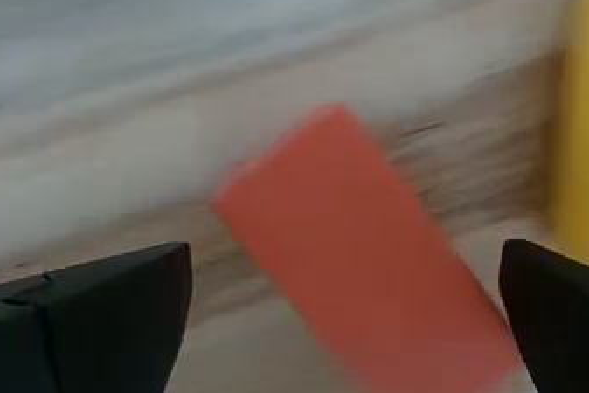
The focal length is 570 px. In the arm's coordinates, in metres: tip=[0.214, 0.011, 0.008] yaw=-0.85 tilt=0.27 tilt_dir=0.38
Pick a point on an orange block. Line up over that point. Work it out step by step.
Orange block: at (320, 210)
Where the gripper would land: (344, 265)
Gap right in the picture ~ -0.005 m
Gap up in the picture ~ 0.011 m
Picture right, in the arm's axes = (cos(yaw), sin(yaw)) = (cos(-0.85), sin(-0.85)) = (0.660, -0.751)
Picture up, in the arm's axes = (-sin(yaw), cos(yaw)) = (0.751, 0.660)
Move = gap right * picture right + gap up * picture up = -0.005 * (0.660, -0.751) + 0.011 * (0.751, 0.660) = (0.005, 0.011) m
Goal = tip + move = (0.214, 0.011) + (0.005, 0.011) = (0.219, 0.022) m
Distance to move = sqrt(0.005**2 + 0.011**2) = 0.012 m
Lined up before the move (within 0.02 m)? 0.012 < 0.02, so yes
